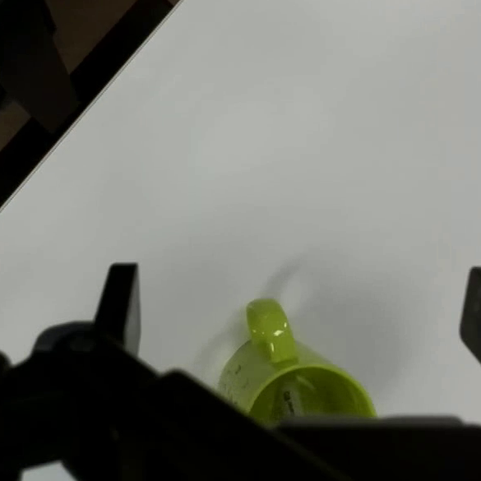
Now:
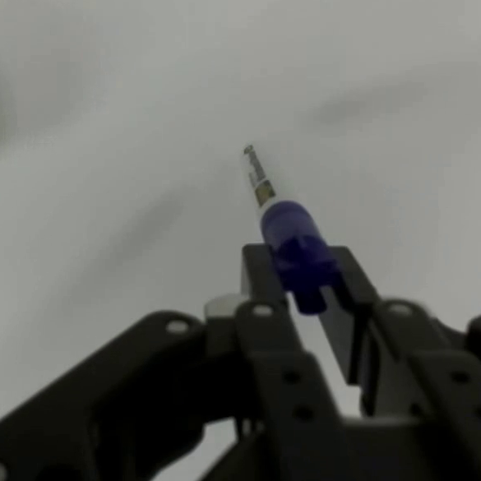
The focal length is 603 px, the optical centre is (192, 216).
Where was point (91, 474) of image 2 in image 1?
on the gripper
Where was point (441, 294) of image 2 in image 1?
out of view
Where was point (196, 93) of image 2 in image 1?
out of view
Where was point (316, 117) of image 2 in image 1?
out of view
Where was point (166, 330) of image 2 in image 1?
on the gripper
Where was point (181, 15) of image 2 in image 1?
out of view
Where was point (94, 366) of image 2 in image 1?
on the gripper
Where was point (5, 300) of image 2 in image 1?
out of view
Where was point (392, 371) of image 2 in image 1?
on the gripper
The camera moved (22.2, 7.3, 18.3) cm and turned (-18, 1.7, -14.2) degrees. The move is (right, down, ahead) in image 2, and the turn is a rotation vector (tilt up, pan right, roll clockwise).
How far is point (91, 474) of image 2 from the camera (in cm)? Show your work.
Same point in image 1: it moves with the camera, so can't triangulate
Depth ≈ 8.6 cm
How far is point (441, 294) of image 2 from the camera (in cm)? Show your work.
Same point in image 1: out of view, so can't triangulate
Depth ≈ 36.8 cm
